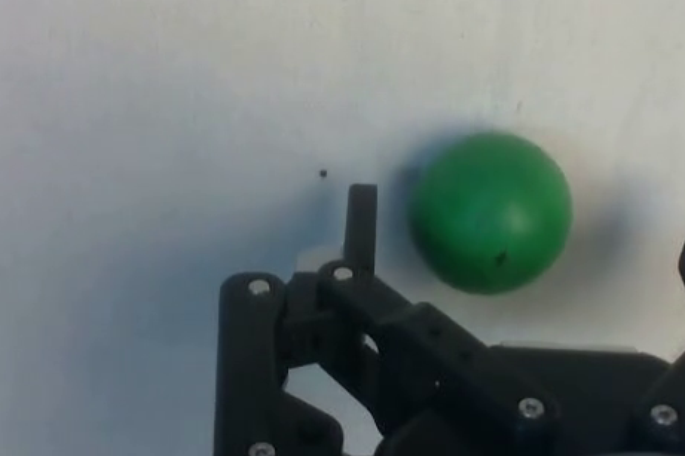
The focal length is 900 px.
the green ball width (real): 0.042m
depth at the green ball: 0.227m
